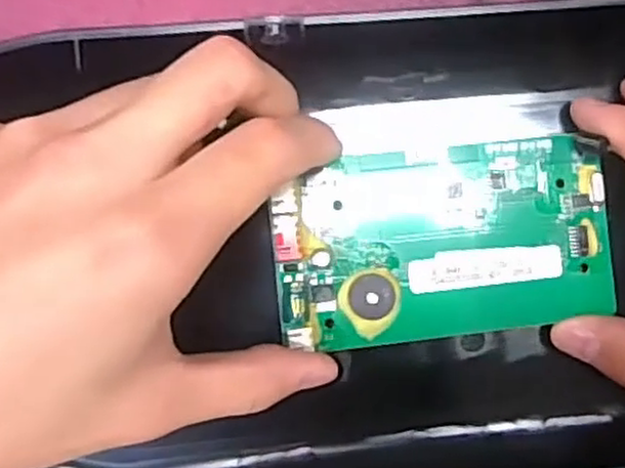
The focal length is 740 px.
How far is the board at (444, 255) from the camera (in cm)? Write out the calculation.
Edges: (276, 260), (607, 227)
Real size ≈ 10.4 cm
Size in pixels = sqrt((607 - 276)^2 + (260 - 227)^2) = 333 px
Depth = focal length * real size / size in pixels = 740 * 10.4 / 333 = 23.1 cm
